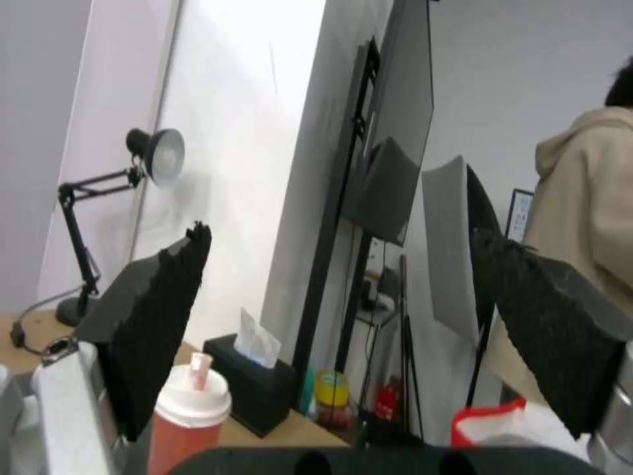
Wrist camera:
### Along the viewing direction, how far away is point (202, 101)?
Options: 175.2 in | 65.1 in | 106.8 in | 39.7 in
39.7 in

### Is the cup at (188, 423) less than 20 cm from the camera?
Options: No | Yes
No

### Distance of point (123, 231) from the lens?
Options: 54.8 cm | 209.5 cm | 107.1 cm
107.1 cm

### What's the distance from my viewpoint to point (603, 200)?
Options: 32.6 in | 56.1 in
32.6 in

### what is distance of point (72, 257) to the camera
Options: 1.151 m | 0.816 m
1.151 m

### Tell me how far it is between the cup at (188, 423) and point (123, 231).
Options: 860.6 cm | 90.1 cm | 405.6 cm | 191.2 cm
90.1 cm

